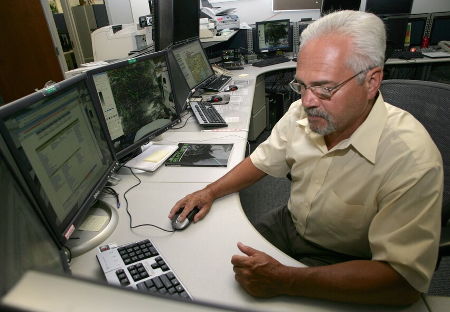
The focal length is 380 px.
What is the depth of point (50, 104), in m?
0.803
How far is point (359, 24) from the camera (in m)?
0.859
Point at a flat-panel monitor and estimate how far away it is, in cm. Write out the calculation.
Position in the image: (134, 100)
Edges: (132, 152), (138, 57)
Size in the image = √((138 − 132)² + (152 − 57)²) = 95 px
Real size ≈ 29.6 cm
Distance = focal length × real size ÷ size in the image = 380 × 29.6 ÷ 95 = 118.4 cm
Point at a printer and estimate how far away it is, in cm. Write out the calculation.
Position in the image: (119, 40)
Edges: (92, 47), (151, 33)
Size in the image = √((151 − 92)² + (47 − 33)²) = 61 px
Real size ≈ 33.5 cm
Distance = focal length × real size ÷ size in the image = 380 × 33.5 ÷ 61 = 208.7 cm
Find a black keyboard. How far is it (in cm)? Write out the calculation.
Position in the image: (141, 270)
Edges: (100, 253), (193, 299)
Size in the image = √((193 − 100)² + (299 − 253)²) = 104 px
Real size ≈ 22.0 cm
Distance = focal length × real size ÷ size in the image = 380 × 22.0 ÷ 104 = 80.4 cm
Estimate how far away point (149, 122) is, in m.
1.271
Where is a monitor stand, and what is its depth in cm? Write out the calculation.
Position in the image: (92, 236)
Edges: (71, 257), (113, 207)
Size in the image = √((113 − 71)² + (257 − 207)²) = 65 px
Real size ≈ 15.8 cm
Distance = focal length × real size ÷ size in the image = 380 × 15.8 ÷ 65 = 92.4 cm
